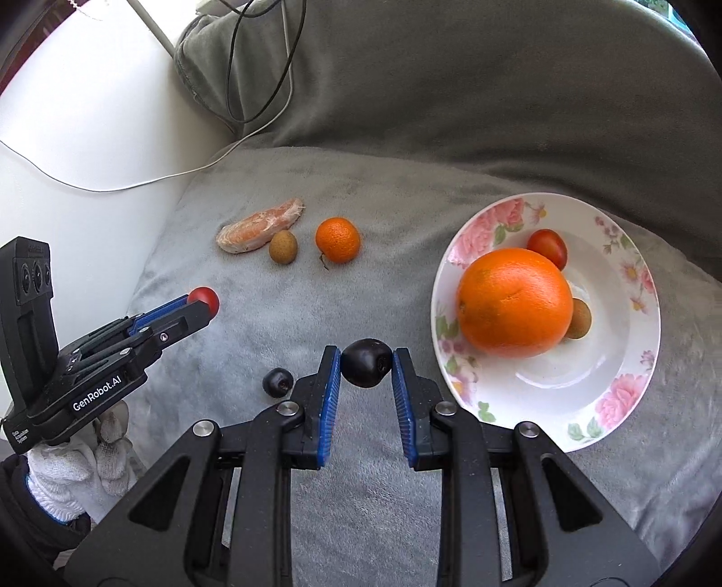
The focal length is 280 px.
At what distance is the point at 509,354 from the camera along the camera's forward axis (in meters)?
0.13

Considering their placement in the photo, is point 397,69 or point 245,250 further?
point 245,250

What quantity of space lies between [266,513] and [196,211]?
0.38m

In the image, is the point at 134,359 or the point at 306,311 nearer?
the point at 134,359

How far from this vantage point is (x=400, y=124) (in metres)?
0.25

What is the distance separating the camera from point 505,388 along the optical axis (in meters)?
0.15

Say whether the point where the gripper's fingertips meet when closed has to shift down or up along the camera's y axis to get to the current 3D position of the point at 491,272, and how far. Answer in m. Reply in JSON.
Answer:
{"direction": "up", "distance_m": 0.043}

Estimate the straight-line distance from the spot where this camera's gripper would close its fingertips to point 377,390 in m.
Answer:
0.07

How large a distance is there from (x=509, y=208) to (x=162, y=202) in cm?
44.4

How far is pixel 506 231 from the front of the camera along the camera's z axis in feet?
0.59

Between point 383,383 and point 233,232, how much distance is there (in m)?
0.20

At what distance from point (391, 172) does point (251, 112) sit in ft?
0.77

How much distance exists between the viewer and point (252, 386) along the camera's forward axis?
0.21m

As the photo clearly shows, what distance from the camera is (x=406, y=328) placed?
19.7cm

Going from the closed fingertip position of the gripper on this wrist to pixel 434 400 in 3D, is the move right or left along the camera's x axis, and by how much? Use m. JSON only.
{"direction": "right", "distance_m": 0.023}

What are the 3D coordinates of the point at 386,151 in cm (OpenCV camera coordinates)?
(2.7, -14.9, 28.6)

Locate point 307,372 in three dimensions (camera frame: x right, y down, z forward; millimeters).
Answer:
(-43, 68, 205)

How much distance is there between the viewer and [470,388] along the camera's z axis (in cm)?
14.8

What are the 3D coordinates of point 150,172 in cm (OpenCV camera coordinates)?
(-30.9, -16.3, 29.1)

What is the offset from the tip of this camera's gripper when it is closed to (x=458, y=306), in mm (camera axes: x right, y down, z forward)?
(52, -24, 18)

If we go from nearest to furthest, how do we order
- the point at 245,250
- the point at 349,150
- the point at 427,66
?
the point at 427,66, the point at 245,250, the point at 349,150

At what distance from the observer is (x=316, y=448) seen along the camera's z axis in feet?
0.22

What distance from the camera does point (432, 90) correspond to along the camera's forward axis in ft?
0.64

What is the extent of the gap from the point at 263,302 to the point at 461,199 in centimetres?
19.7

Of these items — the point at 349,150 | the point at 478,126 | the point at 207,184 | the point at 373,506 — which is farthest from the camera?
the point at 207,184

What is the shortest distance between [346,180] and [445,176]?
0.314 ft

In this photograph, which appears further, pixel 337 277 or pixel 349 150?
pixel 349 150
